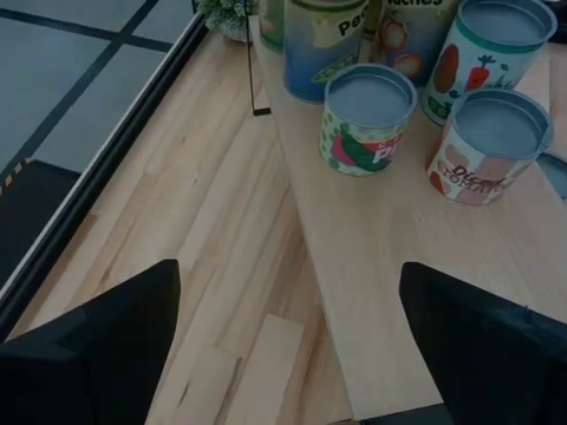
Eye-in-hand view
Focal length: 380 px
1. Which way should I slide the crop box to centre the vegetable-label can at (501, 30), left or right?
right
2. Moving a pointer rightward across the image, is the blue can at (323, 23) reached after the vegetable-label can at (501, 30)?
no
